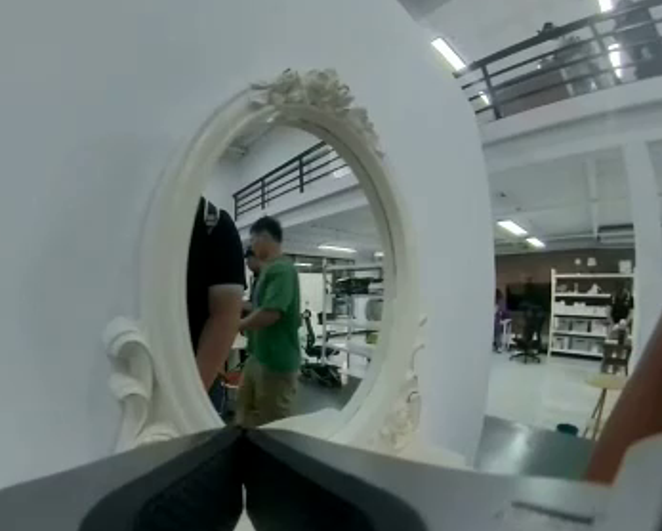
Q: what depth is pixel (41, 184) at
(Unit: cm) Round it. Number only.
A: 21
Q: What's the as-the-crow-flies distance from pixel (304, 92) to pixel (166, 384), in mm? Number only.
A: 479
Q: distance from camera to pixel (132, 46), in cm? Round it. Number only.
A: 29
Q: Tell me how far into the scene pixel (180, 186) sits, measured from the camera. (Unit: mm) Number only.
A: 301
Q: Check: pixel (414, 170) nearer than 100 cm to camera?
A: yes
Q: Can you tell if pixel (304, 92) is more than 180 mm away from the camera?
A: yes
